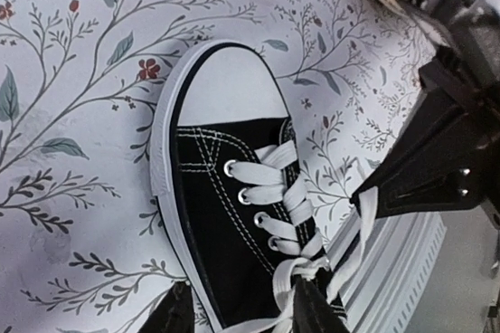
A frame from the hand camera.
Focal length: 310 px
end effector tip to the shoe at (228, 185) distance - 72 mm.
